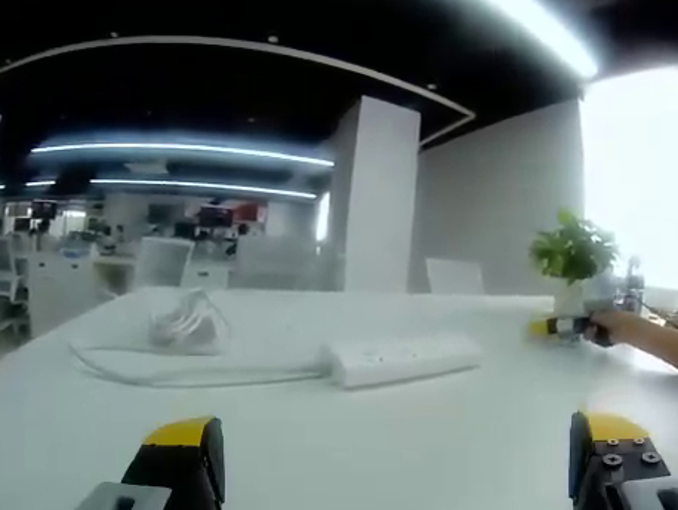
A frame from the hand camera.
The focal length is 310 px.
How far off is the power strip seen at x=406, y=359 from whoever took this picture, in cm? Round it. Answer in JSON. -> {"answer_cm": 33}
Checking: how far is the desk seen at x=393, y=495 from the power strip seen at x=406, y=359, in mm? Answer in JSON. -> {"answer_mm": 202}
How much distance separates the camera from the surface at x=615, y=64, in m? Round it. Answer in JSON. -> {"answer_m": 1.31}
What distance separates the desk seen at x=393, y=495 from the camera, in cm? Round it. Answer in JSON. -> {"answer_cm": 14}
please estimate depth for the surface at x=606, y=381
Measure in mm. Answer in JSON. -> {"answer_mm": 266}
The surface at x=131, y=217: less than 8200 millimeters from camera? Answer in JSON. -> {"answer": true}
